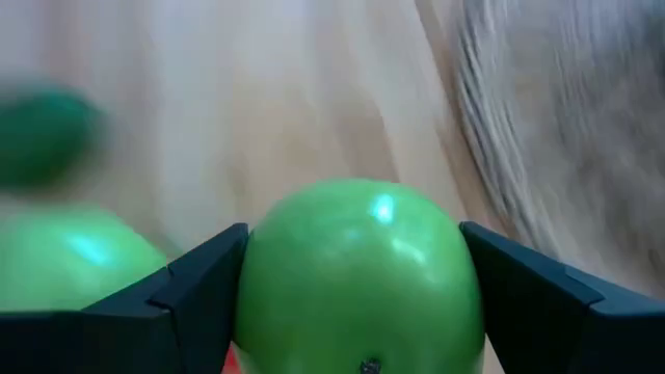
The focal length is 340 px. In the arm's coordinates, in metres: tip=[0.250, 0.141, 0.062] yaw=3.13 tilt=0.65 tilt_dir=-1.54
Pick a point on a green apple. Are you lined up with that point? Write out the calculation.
Green apple: at (357, 275)
Spot straight below the gripper: (363, 244)
Offset right in the image ≈ -0.004 m
Offset up in the image ≈ -0.011 m
Image right, in the arm's axes = (cos(yaw), sin(yaw)) = (cos(3.13), sin(3.13)) = (-1.000, 0.012)
Image up, in the arm's axes = (-sin(yaw), cos(yaw)) = (-0.012, -1.000)
Move = offset right × image right + offset up × image up = -0.004 × (-1.000, 0.012) + (-0.011) × (-0.012, -1.000) = (0.004, 0.011) m
Goal = tip + move = (0.250, 0.141) + (0.004, 0.011) = (0.254, 0.152) m
Length of the move = √(0.004² + 0.011²) = 0.012 m
Lined up (within 0.02 m)? 0.012 < 0.02, so yes
